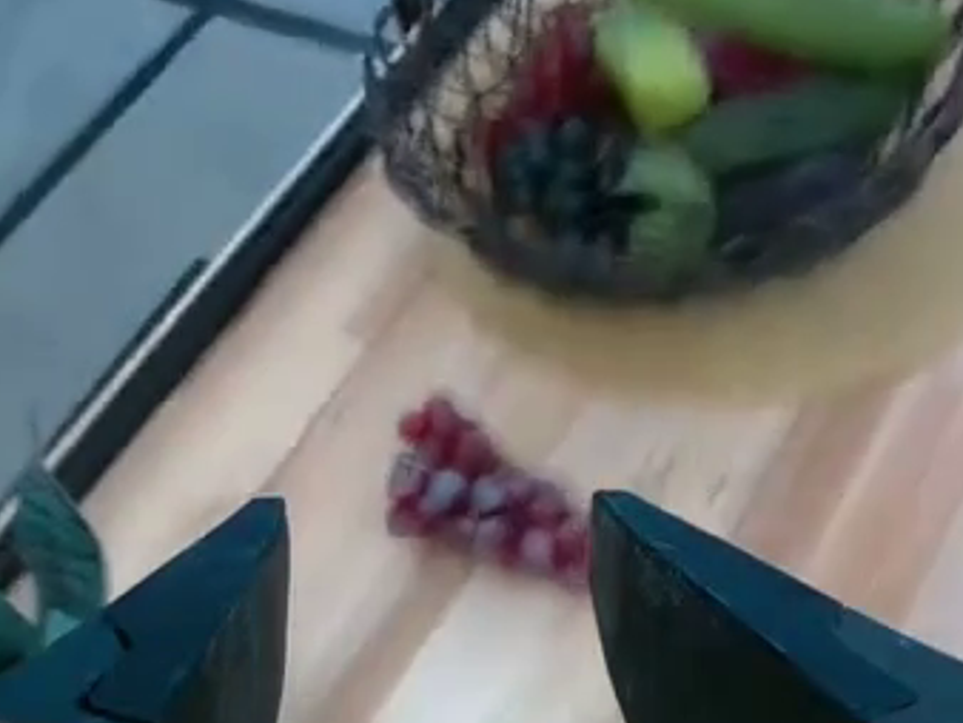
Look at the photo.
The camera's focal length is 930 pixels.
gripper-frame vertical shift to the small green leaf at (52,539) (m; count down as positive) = +0.118
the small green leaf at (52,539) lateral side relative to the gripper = left
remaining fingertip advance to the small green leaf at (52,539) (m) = 0.203
